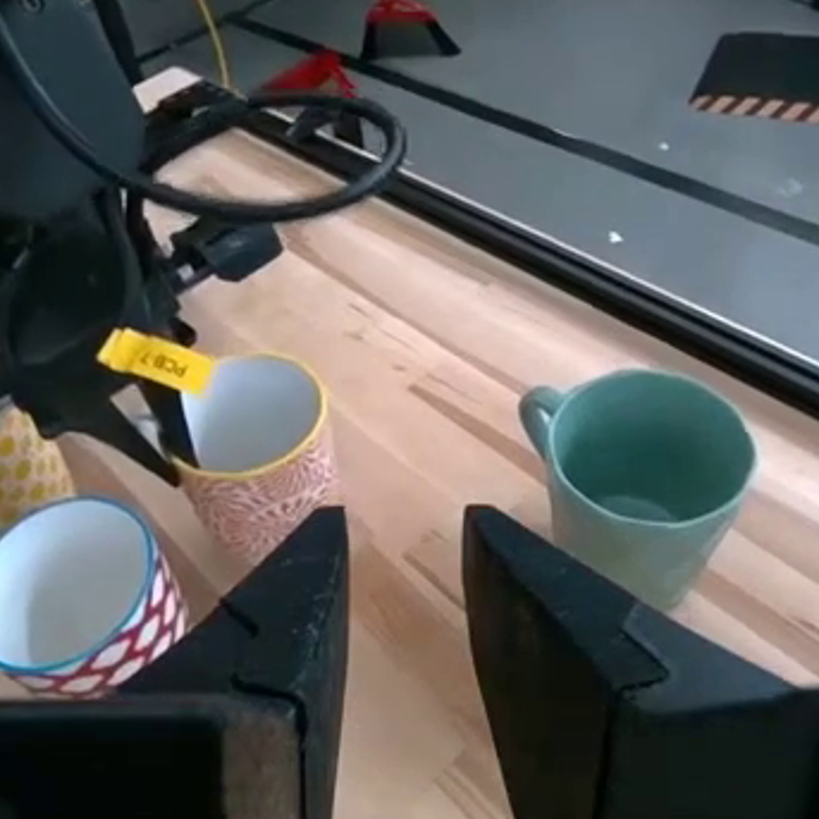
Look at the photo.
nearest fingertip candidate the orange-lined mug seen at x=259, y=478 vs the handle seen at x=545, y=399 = orange-lined mug
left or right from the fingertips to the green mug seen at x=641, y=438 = right
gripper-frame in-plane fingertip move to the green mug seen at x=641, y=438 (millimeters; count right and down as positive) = [140, 98]
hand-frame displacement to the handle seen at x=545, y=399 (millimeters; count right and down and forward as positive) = [92, 79, 271]
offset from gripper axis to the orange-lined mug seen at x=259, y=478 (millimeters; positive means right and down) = [-48, 100]
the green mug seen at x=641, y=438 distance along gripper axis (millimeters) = 266
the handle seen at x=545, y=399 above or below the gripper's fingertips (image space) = above
